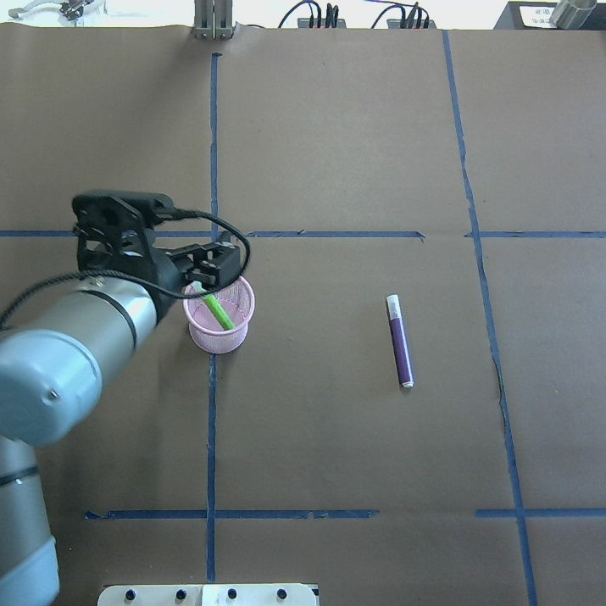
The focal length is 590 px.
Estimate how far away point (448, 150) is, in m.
0.954
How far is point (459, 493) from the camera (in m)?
0.767
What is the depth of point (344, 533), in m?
0.750
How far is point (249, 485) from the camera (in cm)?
76.9
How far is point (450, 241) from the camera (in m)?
0.896
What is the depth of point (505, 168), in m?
0.940
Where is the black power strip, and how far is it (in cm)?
(314, 19), 113.1 cm
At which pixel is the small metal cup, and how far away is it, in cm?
(570, 14), 107.8 cm
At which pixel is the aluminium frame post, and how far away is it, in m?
(213, 19), 0.993 m
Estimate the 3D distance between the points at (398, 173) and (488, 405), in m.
0.378
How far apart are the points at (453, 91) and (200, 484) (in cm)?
75.3
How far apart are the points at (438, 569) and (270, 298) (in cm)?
41.0
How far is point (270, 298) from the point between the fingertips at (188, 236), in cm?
22.5
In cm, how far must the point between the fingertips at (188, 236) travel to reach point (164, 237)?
22.9
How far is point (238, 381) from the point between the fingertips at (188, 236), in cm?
24.4
